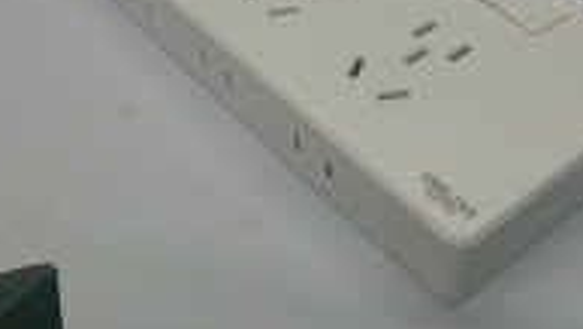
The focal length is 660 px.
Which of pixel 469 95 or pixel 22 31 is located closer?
pixel 469 95

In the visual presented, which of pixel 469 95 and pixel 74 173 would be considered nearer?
pixel 469 95

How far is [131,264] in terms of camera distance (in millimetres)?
162

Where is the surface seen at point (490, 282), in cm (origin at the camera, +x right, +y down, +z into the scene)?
(4.7, 2.8, 15.2)

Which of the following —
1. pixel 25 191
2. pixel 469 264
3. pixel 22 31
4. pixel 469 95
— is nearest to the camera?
pixel 469 264

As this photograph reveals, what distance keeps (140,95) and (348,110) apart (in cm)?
7.5

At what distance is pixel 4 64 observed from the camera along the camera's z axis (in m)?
0.218

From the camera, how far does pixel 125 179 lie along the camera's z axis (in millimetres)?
181

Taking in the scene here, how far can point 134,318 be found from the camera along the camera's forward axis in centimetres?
15.2

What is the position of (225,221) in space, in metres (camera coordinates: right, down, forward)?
(-0.017, 0.015, 0.169)

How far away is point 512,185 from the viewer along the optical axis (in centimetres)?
14.1

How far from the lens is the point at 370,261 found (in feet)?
0.520

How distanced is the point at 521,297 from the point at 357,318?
3.9 centimetres

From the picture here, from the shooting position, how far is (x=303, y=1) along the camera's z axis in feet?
0.619

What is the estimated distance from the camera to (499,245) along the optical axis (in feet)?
0.466

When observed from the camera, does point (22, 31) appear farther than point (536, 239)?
Yes

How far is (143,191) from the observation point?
178 mm

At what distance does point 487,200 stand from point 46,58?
150 millimetres

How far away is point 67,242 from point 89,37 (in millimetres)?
84

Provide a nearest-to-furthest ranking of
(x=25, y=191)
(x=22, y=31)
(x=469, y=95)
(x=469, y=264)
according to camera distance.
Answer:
(x=469, y=264), (x=469, y=95), (x=25, y=191), (x=22, y=31)

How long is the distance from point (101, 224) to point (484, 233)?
9.7cm

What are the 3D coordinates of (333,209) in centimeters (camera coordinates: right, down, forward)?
(1.1, 1.2, 17.0)

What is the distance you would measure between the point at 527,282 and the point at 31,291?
0.114 meters
